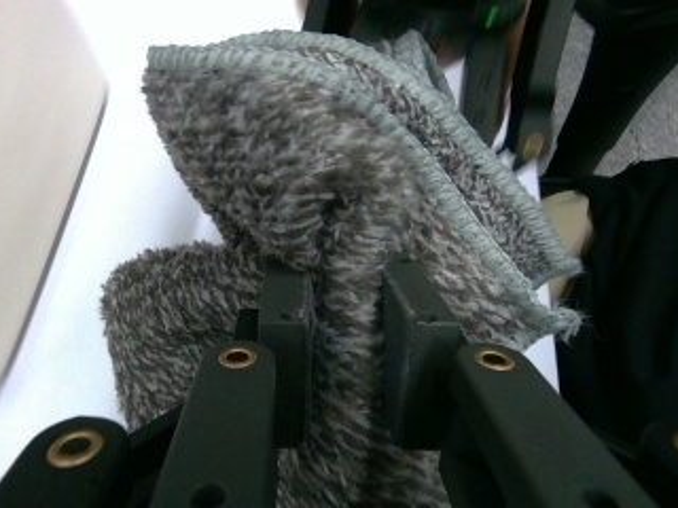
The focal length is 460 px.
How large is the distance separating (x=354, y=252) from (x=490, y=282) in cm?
3.7

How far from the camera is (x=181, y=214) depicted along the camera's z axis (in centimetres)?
28.9

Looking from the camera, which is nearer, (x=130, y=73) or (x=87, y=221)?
(x=87, y=221)

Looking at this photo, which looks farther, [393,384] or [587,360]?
[587,360]

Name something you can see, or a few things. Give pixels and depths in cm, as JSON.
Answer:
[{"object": "towel", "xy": [346, 178], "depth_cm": 9.2}]

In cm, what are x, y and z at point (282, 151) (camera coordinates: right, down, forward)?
(-1.1, -2.0, 8.9)

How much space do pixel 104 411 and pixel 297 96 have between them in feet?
0.758

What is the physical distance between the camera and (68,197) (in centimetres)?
28.0

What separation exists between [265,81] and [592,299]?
1.133 ft

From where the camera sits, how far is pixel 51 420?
24.2 centimetres

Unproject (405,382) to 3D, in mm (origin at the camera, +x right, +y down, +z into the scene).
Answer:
(11, 22, 80)

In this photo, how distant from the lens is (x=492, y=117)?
0.514ft

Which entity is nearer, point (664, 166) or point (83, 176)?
point (83, 176)

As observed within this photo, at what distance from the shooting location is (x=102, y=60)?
328mm

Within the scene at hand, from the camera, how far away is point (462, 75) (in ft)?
0.493

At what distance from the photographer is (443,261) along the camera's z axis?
108 millimetres

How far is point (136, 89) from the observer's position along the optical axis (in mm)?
321

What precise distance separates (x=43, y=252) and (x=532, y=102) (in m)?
0.267
